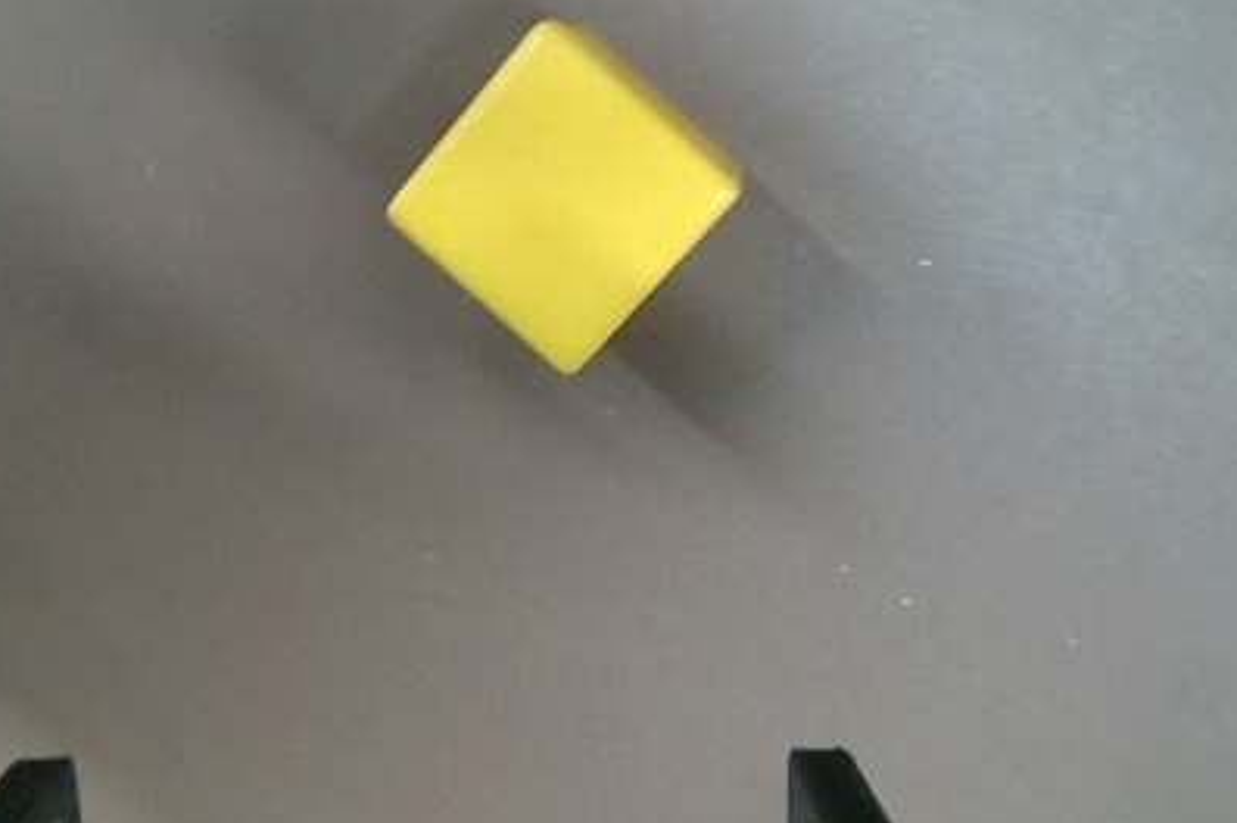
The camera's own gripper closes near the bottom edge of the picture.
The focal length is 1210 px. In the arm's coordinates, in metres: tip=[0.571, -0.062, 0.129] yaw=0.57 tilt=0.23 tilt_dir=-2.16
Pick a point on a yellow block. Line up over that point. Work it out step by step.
Yellow block: at (565, 191)
Spot straight below the gripper: (581, 476)
Offset right in the picture ≈ 0.004 m
Offset up in the picture ≈ 0.072 m
Picture right, in the arm's axes = (cos(yaw), sin(yaw)) = (cos(0.57), sin(0.57)) = (0.842, 0.540)
Picture up, in the arm's axes = (-sin(yaw), cos(yaw)) = (-0.540, 0.842)
Move = offset right · picture right + offset up · picture up = 0.004 · (0.842, 0.540) + 0.072 · (-0.540, 0.842) = (-0.036, 0.063) m
Goal = tip + move = (0.571, -0.062) + (-0.036, 0.063) = (0.535, 0.001) m
Distance to move = √((-0.036)² + 0.063²) = 0.073 m
Lined up to begin with (within 0.02 m)? 0.073 ≥ 0.02, so no
